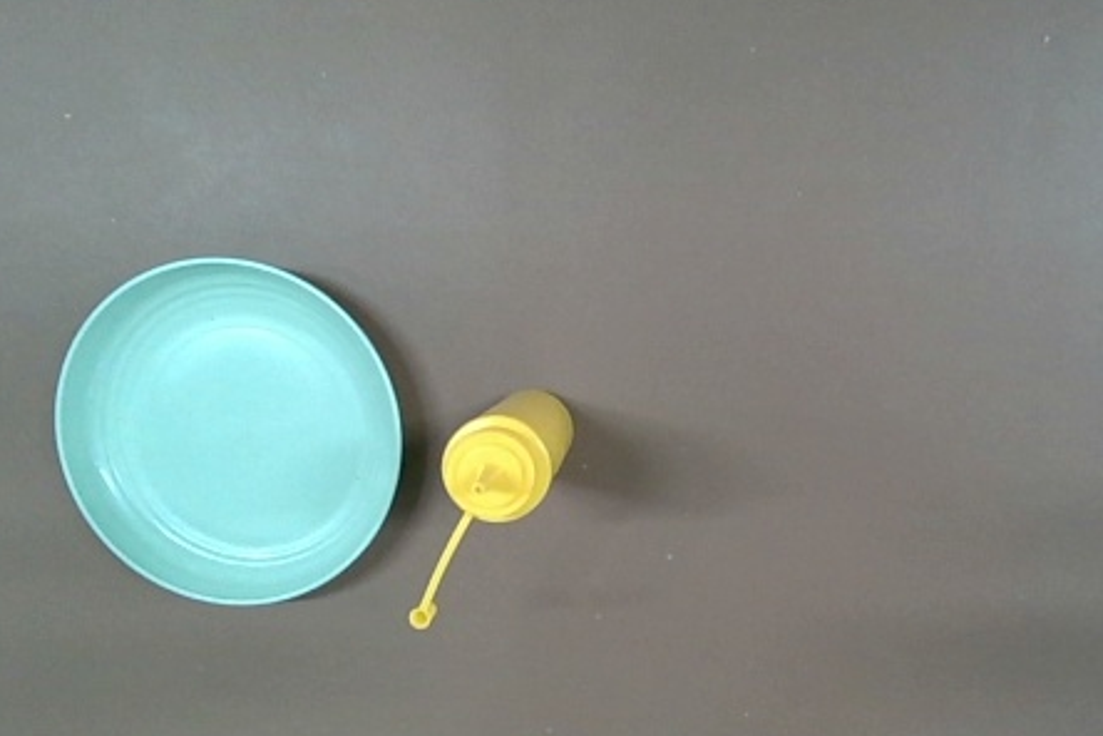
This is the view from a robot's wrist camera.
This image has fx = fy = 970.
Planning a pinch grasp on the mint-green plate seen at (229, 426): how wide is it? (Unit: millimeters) 198 mm
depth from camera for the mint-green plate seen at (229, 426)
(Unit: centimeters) 56 cm from the camera.
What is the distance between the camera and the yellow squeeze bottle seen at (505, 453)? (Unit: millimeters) I'd say 408 mm.
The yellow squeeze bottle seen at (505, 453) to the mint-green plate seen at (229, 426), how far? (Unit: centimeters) About 24 cm, straight-line.
